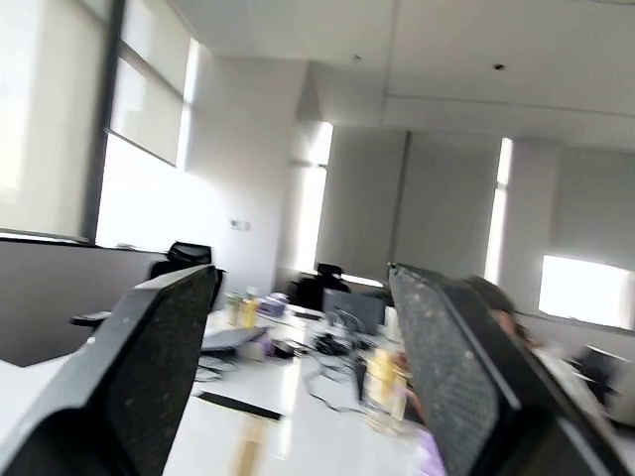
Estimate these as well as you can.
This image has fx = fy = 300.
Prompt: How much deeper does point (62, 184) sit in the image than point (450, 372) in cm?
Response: 155

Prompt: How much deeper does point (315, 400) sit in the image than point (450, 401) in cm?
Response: 70

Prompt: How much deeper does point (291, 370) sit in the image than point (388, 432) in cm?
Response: 25

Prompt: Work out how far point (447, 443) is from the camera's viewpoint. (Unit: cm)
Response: 7

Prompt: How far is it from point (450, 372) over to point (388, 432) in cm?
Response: 73

